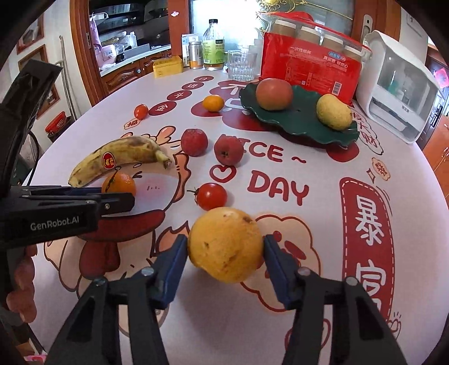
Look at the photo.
need width of the yellow fruit @ (x=225, y=243)
Answer:
Just about 2.0 inches.
distance the yellow fruit @ (x=225, y=243) and the dark green leaf-shaped plate @ (x=298, y=119)
Answer:
~10.3 inches
If you measured from the camera, would the yellow fruit @ (x=225, y=243) or the dark green leaf-shaped plate be closer?
Answer:
The yellow fruit.
